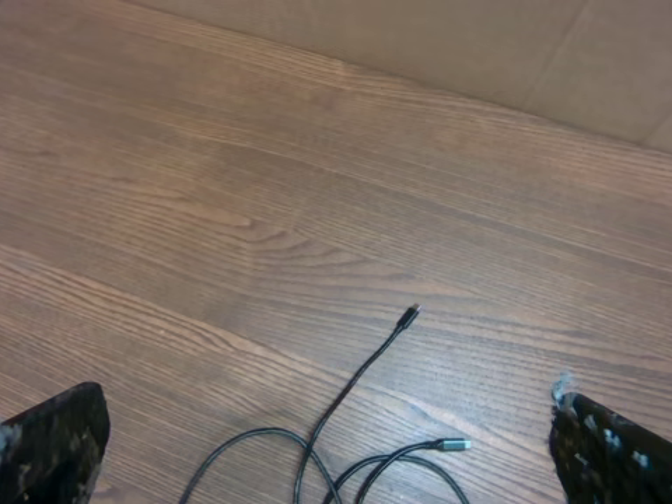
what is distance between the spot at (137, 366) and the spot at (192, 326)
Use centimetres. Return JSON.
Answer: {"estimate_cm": 6.3}
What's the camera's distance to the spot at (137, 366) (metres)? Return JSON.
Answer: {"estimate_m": 0.442}
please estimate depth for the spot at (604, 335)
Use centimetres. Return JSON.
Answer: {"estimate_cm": 45.5}
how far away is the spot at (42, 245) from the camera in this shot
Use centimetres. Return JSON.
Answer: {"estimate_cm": 49.3}
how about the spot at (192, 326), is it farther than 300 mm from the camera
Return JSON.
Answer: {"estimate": true}
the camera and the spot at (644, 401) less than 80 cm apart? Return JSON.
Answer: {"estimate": true}
